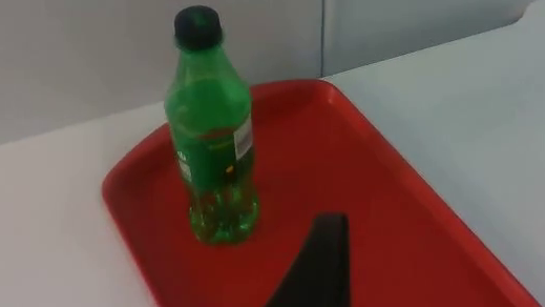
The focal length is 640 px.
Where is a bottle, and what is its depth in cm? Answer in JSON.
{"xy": [208, 101], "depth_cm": 44.5}
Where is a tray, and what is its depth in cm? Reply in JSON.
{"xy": [420, 266], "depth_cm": 56.5}
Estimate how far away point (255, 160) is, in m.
0.639
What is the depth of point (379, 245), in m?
0.577
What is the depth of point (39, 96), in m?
0.618
